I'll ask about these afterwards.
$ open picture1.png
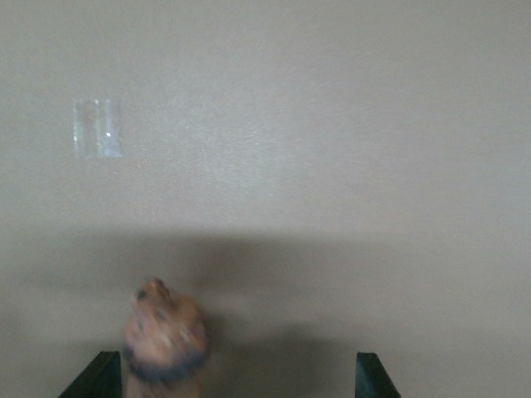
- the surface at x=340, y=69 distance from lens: 8.4 inches
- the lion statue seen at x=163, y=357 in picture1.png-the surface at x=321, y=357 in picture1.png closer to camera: the lion statue seen at x=163, y=357 in picture1.png
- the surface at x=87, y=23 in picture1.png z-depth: 8.0 inches
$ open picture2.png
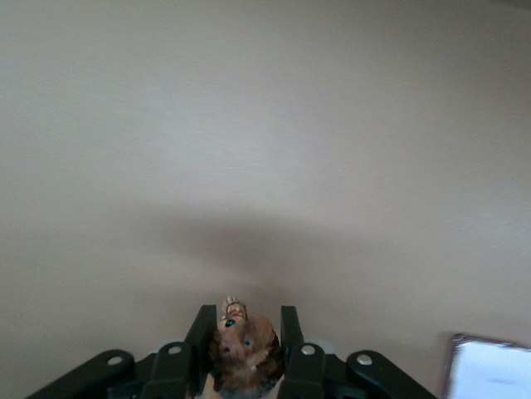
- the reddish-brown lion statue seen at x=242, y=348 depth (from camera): 4.8 inches
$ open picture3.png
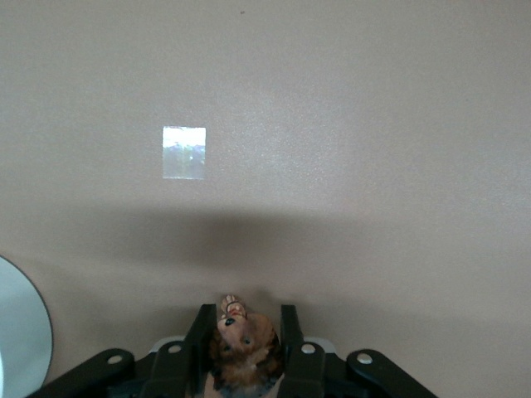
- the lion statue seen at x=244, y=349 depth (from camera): 4.9 inches
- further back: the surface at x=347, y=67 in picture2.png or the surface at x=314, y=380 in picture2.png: the surface at x=347, y=67 in picture2.png
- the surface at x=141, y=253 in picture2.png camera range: 10.1 inches
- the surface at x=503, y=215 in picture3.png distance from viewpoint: 7.8 inches
